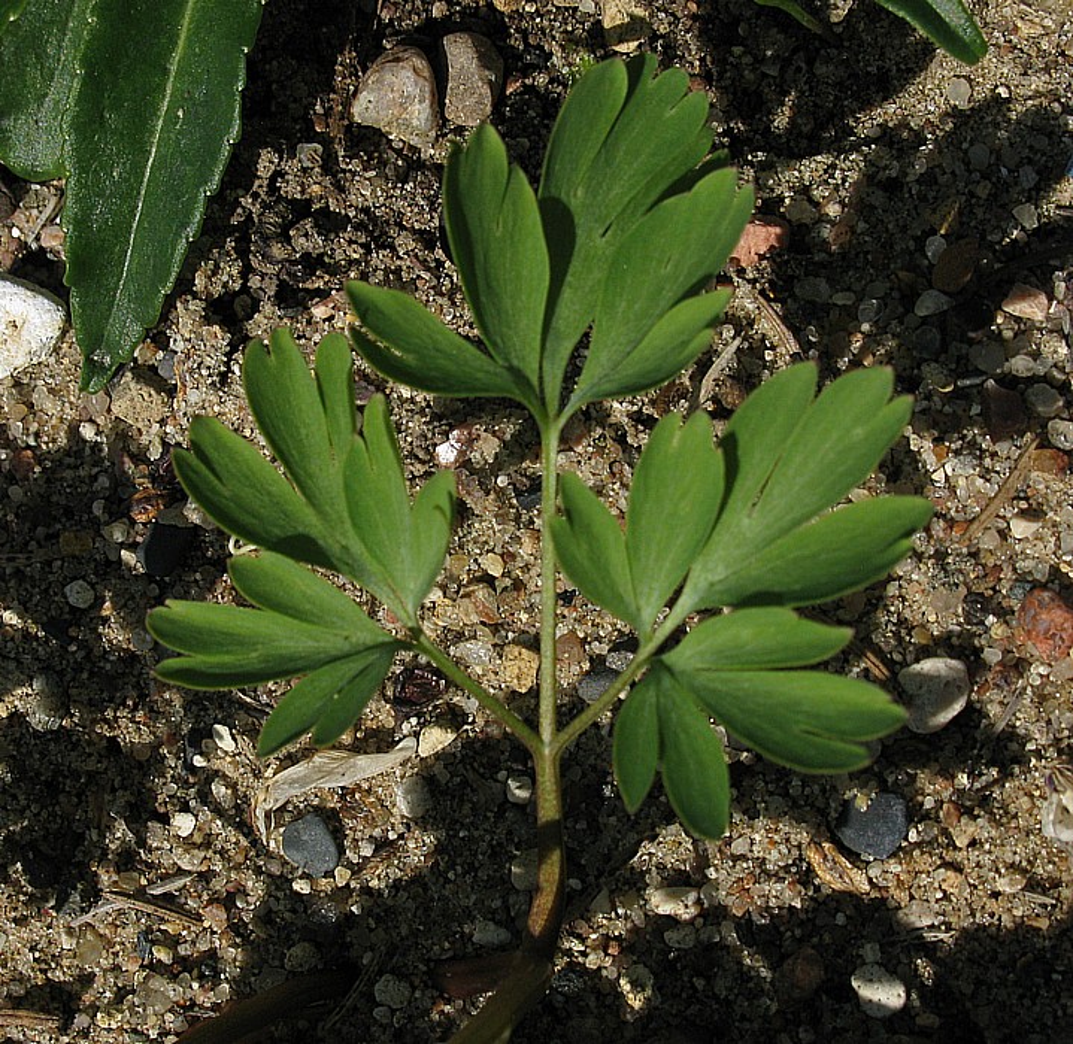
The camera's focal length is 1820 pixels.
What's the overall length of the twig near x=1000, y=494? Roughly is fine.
About 11 millimeters
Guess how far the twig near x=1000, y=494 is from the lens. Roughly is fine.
About 152 millimeters
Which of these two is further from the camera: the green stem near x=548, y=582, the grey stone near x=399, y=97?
The grey stone
